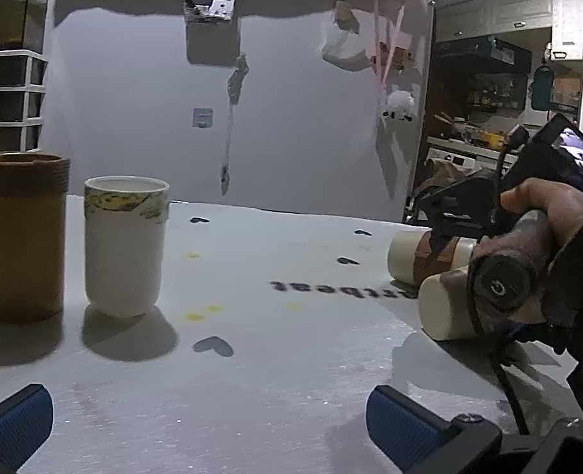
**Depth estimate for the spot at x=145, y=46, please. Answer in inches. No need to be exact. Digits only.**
48

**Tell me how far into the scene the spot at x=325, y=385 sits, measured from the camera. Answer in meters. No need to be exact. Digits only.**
0.30

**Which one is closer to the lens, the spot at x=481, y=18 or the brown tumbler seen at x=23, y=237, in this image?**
brown tumbler seen at x=23, y=237

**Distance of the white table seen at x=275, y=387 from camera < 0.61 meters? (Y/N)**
Y.

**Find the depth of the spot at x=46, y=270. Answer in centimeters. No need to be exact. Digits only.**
31

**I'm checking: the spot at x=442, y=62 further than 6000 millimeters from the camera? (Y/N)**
N.

